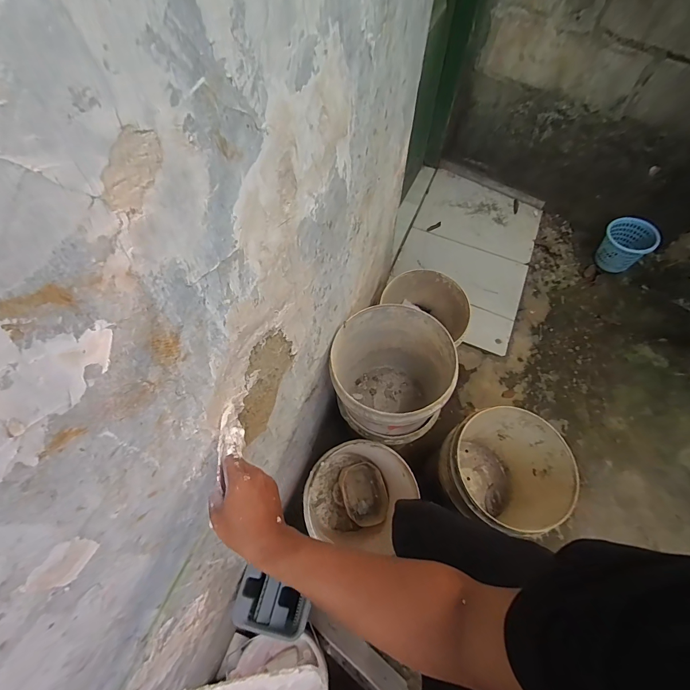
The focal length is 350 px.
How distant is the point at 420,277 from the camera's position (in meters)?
1.29

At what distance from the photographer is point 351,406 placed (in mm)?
842

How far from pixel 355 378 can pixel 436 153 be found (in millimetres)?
1546

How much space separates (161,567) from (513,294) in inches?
69.06

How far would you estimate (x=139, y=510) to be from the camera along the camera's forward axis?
35.6 cm

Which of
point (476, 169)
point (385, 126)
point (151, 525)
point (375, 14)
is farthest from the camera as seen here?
point (476, 169)

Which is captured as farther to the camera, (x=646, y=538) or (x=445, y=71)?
(x=445, y=71)

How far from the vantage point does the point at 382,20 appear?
48.4 centimetres

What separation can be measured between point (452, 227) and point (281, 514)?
181.5cm

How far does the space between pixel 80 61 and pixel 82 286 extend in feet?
0.37

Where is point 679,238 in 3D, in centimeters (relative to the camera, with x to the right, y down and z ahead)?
(178.9, -56.8, 186.5)

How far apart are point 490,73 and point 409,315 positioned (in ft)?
4.75

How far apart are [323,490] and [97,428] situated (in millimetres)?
1144

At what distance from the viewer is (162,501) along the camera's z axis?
1.281ft

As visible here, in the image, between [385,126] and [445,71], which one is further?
[445,71]

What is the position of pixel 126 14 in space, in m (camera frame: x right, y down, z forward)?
(-0.111, -0.169, 0.178)

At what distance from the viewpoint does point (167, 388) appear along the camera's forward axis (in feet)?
1.06

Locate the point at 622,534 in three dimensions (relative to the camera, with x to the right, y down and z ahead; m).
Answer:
(1.053, 0.722, 1.328)

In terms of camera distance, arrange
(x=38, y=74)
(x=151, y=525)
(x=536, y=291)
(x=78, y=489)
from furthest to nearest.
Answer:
(x=536, y=291), (x=151, y=525), (x=78, y=489), (x=38, y=74)

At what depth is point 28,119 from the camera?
155mm

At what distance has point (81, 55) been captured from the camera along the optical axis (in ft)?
0.54

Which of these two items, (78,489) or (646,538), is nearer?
(78,489)

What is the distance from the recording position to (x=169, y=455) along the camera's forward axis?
0.37 meters
